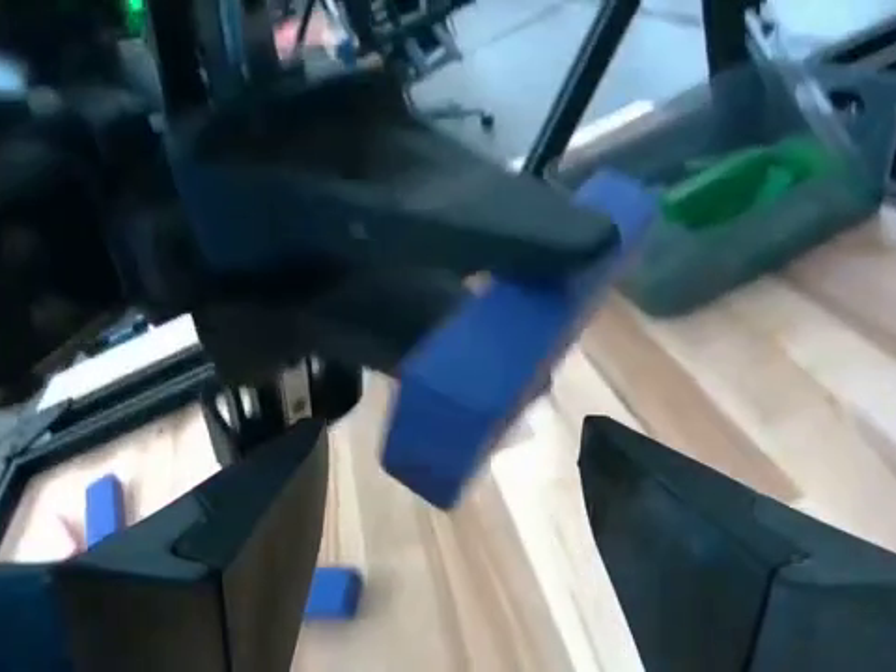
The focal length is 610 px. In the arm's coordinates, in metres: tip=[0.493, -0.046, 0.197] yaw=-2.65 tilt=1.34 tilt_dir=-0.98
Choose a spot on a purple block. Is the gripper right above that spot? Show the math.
Purple block: at (495, 381)
Spot straight below the gripper: below the image
Gap right in the image ≈ 0.013 m
Gap up in the image ≈ -0.014 m, after correcting for the viewing angle (in raw pixels, the point is above the landing spot)
Image right, in the arm's axes = (cos(yaw), sin(yaw)) = (cos(-2.65), sin(-2.65)) = (-0.882, -0.472)
Image up, in the arm's axes = (-sin(yaw), cos(yaw)) = (0.472, -0.882)
Move = gap right · image right + gap up · image up = 0.013 · (-0.882, -0.472) + (-0.014) · (0.472, -0.882) = (-0.018, 0.006) m
New position = tip + move = (0.493, -0.046) + (-0.018, 0.006) = (0.475, -0.040) m
Distance to move = √((-0.018)² + 0.006²) = 0.019 m
Lined up (within 0.02 m)? 0.019 < 0.02, so yes
